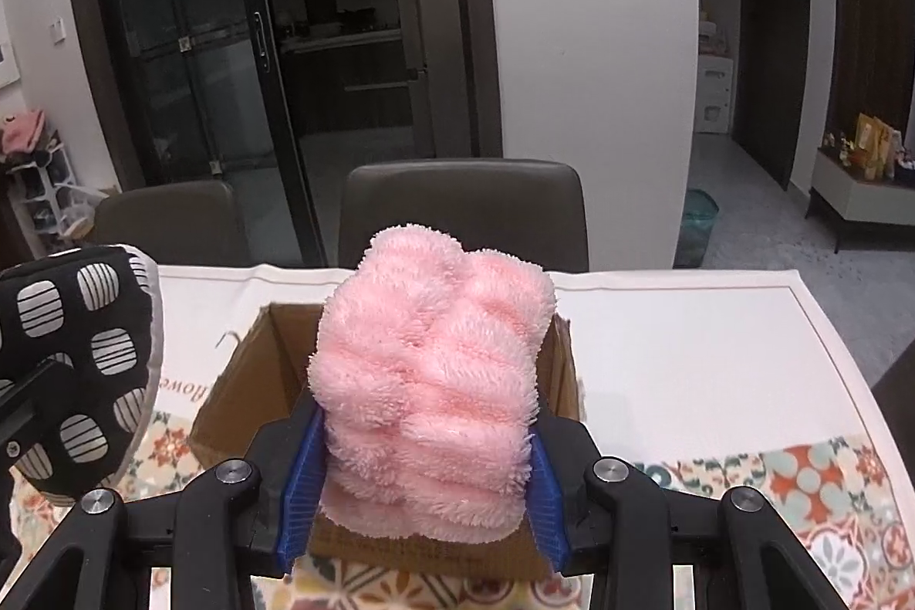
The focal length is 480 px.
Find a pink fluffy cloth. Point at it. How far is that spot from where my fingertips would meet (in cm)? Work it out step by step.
Where the fingertips would meet: pixel (424, 386), depth ~ 12.9 cm
Pink fluffy cloth: pixel (423, 366), depth ~ 9.8 cm
Forward = object depth - fingertip depth = 9.8 - 12.9 = -3.1 cm
Right of the fingertips ~ -0.1 cm
Down from the fingertips ~ -1.3 cm
Distance = sqrt(forward**2 + right**2 + down**2) = sqrt((-3.1)**2 + (-0.1)**2 + (-1.3)**2) = 3.4 cm
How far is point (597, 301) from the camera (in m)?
0.558
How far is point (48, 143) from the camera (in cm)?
157.7
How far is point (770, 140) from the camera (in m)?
2.334
